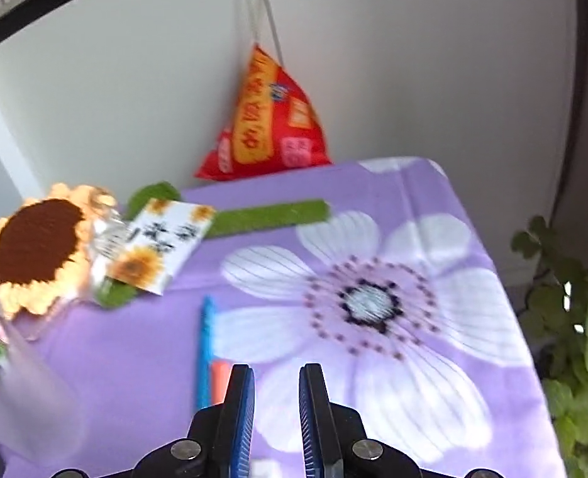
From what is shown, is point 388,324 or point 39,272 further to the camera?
point 39,272

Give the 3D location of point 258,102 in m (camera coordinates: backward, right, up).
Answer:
(-0.500, -0.047, 0.185)

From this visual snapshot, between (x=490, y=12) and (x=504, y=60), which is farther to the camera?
(x=504, y=60)

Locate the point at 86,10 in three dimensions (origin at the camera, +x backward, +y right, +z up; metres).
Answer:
(-0.487, -0.329, 0.383)

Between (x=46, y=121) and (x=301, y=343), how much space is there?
0.65 metres

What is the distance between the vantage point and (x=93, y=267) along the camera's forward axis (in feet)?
1.04

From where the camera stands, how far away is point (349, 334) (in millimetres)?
275

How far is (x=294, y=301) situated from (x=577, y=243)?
2.469 feet

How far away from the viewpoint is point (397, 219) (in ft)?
1.18

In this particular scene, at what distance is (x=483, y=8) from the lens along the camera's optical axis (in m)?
0.49

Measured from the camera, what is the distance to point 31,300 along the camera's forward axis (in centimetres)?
31.6

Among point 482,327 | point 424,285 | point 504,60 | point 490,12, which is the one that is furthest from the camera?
point 504,60

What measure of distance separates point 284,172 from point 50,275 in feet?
0.96

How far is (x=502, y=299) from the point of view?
269mm

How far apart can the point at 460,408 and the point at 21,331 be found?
1.398ft

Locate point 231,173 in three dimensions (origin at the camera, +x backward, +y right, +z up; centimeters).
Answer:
(-53.8, -8.7, 9.2)

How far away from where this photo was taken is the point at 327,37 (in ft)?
1.78

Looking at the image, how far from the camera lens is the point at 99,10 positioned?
1.610 ft

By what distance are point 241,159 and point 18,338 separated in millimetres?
376

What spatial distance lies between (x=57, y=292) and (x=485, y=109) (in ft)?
2.30

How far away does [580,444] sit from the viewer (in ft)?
1.15

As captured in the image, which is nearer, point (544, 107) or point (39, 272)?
point (39, 272)

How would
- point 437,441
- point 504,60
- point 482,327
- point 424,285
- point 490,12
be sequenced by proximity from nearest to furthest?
point 437,441 < point 482,327 < point 424,285 < point 490,12 < point 504,60
